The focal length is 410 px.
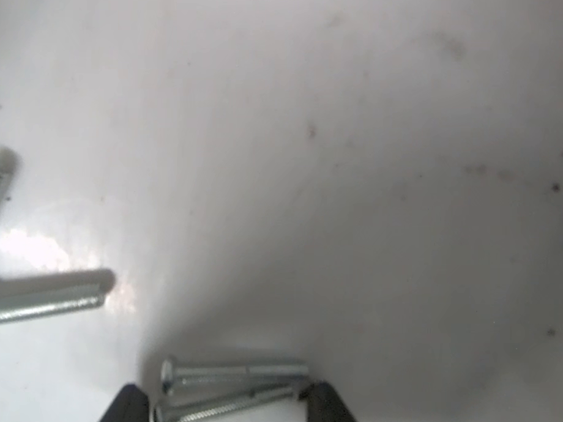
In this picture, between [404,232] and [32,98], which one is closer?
[32,98]

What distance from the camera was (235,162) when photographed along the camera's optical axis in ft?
0.277

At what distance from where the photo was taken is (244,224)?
0.089 m

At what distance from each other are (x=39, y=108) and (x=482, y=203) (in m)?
0.093

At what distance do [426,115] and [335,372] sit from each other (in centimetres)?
5.7

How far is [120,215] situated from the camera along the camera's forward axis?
0.277ft

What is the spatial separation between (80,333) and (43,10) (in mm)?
67

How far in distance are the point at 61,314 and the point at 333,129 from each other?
7.2cm

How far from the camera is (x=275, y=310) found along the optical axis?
96mm

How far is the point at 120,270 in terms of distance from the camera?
0.289 feet

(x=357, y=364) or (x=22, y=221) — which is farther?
(x=357, y=364)

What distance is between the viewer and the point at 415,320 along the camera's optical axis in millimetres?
101

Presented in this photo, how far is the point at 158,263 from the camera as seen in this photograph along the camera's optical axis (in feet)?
0.292

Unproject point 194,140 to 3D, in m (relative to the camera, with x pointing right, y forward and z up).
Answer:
(-0.018, 0.082, 0.013)

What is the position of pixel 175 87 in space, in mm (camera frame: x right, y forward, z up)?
(-21, 78, 23)

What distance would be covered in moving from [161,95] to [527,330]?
0.307 feet

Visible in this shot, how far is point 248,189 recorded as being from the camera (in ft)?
0.284

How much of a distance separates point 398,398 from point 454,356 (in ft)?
0.052

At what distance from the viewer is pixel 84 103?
76mm

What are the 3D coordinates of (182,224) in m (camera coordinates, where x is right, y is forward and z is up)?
(-0.022, 0.087, -0.003)
